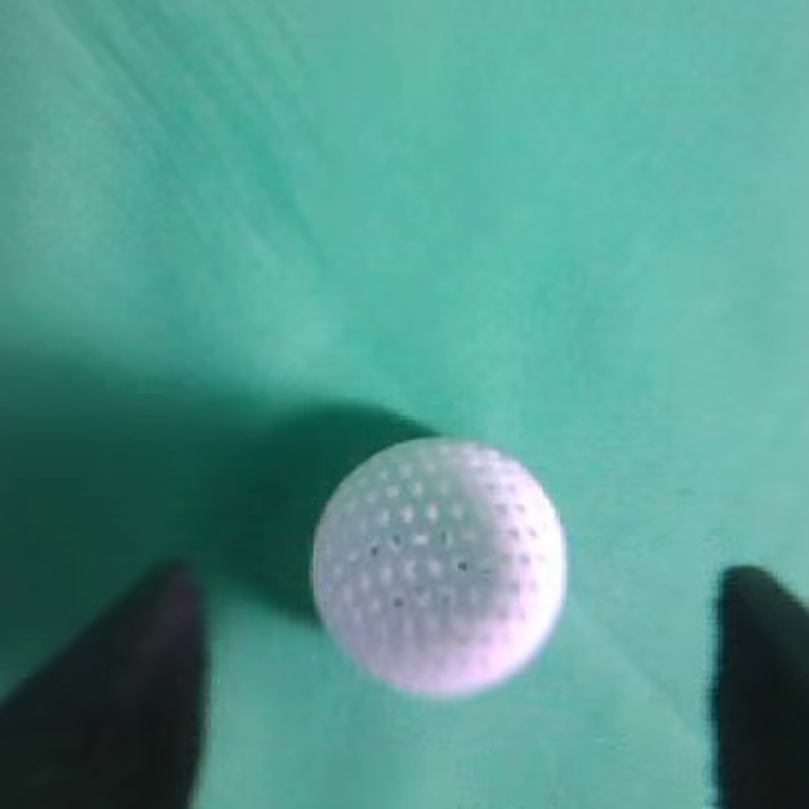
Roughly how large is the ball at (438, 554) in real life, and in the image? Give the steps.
Real size ≈ 4.4 cm
Opposite edges: (438, 438), (438, 696)
Size in pixels = 696 − 438 = 258 px
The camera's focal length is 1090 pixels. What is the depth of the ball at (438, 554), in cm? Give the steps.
Distance from the camera = focal length × real size ÷ size in pixels = 1090 × 4.4 ÷ 258 = 18.6 cm
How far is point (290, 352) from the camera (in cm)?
22.9
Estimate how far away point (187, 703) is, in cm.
10.7
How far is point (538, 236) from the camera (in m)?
0.227
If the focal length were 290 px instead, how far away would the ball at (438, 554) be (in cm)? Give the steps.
Distance from the camera = focal length × real size ÷ size in pixels = 290 × 4.4 ÷ 258 = 4.9 cm
